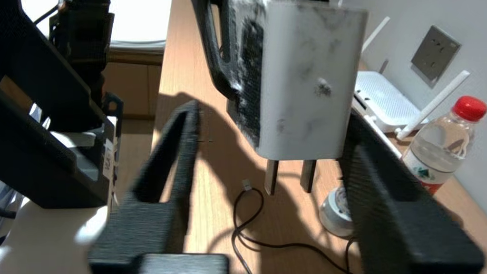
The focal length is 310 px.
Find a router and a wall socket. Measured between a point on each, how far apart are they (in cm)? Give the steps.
Router: pixel (381, 101), depth ≈ 69.2 cm
Wall socket: pixel (434, 52), depth ≈ 68.4 cm
Offset in the image plane ≈ 16.2 cm
Depth offset = 69.2 - 68.4 = 0.8 cm
Total distance = sqrt(offset in the image plane^2 + depth offset^2) = sqrt(16.2^2 + 0.8^2) = 16.2 cm
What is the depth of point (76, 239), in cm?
23.1
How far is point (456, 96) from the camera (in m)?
0.626
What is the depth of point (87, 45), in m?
0.512
